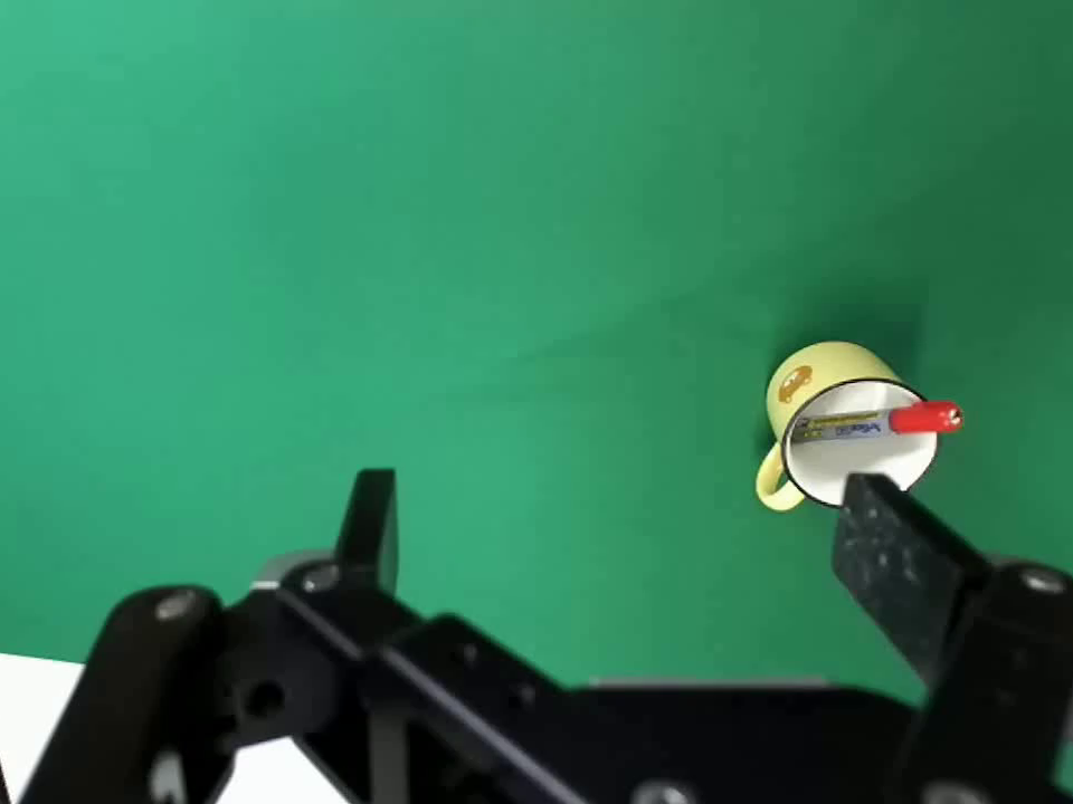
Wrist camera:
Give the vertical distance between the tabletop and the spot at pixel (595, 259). The spot at pixel (595, 259) is 0.0 in above the tabletop.
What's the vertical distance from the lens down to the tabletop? The lens's height over the tabletop is 23.0 in.
